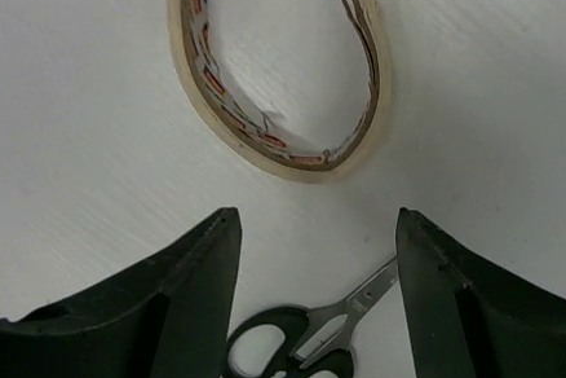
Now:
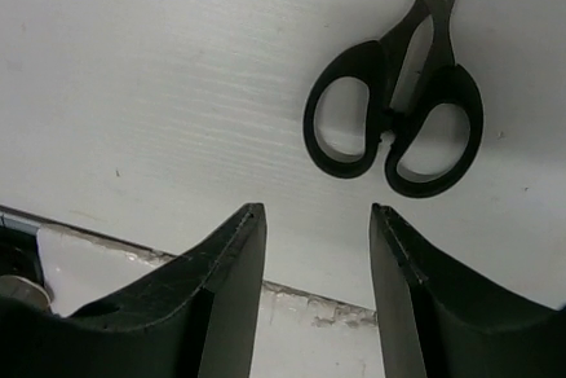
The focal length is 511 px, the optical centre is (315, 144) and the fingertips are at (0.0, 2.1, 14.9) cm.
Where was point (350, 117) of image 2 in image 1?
[260, 351]
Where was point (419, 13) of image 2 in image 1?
[340, 309]
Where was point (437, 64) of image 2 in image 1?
[336, 345]
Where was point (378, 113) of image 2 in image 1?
[283, 355]
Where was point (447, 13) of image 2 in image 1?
[357, 320]
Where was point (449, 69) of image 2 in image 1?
[342, 352]
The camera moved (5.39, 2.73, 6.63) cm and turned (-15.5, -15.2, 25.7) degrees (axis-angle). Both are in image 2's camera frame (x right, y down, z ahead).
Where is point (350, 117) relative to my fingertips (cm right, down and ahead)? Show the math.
Match in image 1: (260, 351)
Lens distortion: small
Without the rotation = (260, 351) rotated by (15.5, 15.2, -25.7) degrees = (454, 183)
Disparity in x = 454 − 350 = 104 px
Pixels from centre = 454 − 315 = 139 px
Depth = (focal length × move right − pixels from centre × move ahead) / disparity = (511 × 5.39 − 139 × 6.63) / 104 = (2754.29 − 921.57) / 104 = 1832.72 / 104 = 17.6 cm
Right of the camera = (x − centre x) × depth / focal length = (350 − 315) × 17.6 / 511 = 1.2 cm
Down from the camera = (y − centre y) × depth / focal length = (117 − 144) × 17.6 / 511 = -0.9 cm
From the fingertips = (right, down, depth) − fingertips = (1.2, -0.9, 17.6) − (0.0, 2.1, 14.9) = (1.2, -3.0, 2.7) cm
Between the fingers? no
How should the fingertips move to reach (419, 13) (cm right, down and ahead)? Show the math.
Match in image 1: (340, 309)
Lens distortion: small
Without the rotation = (340, 309) rotated by (15.5, 15.2, -25.7) degrees = (514, 117)
Disparity in y = 117 − 13 = 104 px
Pixels from centre = 117 − 144 = -27 px
Depth = (focal length × move down − pixels from centre × move ahead) / disparity = (511 × 2.73 − (-27) × 6.63) / 104 = (1395.03 − (-179.01)) / 104 = 1574.04 / 104 = 15.1 cm
Right of the camera = (x − centre x) × depth / focal length = (419 − 315) × 15.1 / 511 = 3.1 cm
Down from the camera = (y − centre y) × depth / focal length = (13 − 144) × 15.1 / 511 = -3.9 cm
From the fingertips = (right, down, depth) − fingertips = (3.1, -3.9, 15.1) − (0.0, 2.1, 14.9) = (3.1, -6.0, 0.2) cm
Between the fingers? no
